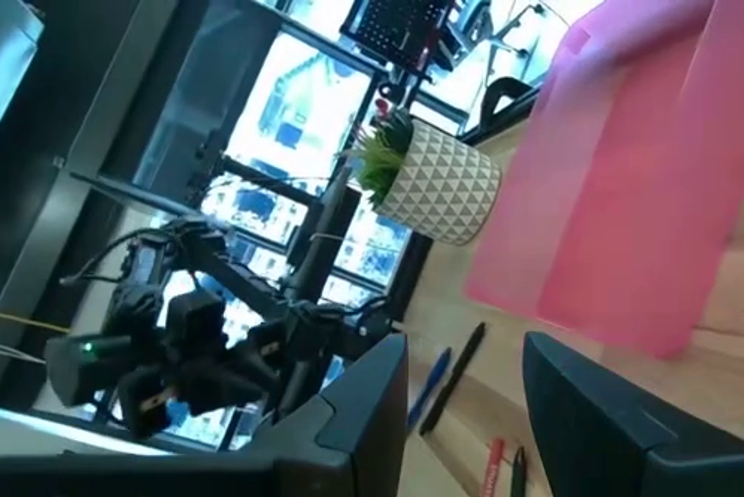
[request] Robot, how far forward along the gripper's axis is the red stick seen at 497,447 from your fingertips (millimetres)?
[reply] The red stick seen at 497,447 is 223 millimetres ahead.
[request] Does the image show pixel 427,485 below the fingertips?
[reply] Yes.
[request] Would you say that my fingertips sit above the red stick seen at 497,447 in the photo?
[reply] Yes.
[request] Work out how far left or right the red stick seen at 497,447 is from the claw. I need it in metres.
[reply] Roughly 0.047 metres to the right for the red stick seen at 497,447.
